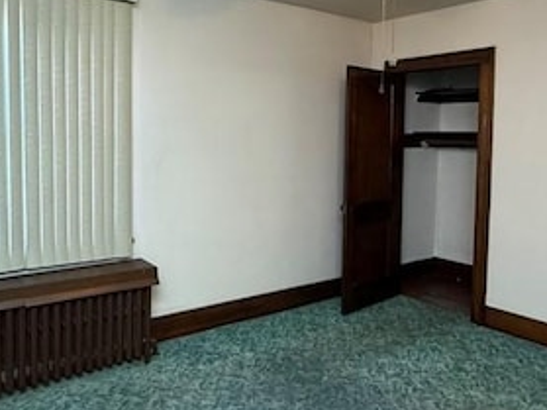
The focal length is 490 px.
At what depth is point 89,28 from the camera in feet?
9.68

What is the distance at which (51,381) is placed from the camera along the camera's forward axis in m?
2.90

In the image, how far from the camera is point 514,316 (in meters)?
3.95

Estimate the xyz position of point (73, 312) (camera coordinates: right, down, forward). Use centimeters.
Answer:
(-121, 63, 292)

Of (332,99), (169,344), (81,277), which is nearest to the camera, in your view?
(81,277)

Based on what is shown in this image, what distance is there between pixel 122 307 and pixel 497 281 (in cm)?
284

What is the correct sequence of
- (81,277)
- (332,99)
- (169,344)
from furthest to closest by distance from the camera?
(332,99)
(169,344)
(81,277)

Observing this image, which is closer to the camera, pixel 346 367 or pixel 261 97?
pixel 346 367

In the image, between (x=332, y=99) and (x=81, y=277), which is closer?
(x=81, y=277)

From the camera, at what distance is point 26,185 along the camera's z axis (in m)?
2.85

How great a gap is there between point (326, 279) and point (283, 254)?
596 millimetres

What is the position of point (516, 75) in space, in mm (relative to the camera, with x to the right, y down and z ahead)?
(1817, -1008, 3810)

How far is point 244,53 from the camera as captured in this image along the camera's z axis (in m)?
3.83

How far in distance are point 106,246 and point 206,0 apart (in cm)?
193

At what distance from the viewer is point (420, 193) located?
560 cm

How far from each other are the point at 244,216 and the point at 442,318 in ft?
6.00

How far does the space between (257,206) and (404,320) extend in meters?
1.50

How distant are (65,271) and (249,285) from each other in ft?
5.07

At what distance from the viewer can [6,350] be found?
269 centimetres

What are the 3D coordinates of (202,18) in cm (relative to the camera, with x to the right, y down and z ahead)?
(-54, -141, 355)

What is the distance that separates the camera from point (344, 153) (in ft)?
14.1

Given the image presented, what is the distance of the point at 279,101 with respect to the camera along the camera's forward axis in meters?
4.11
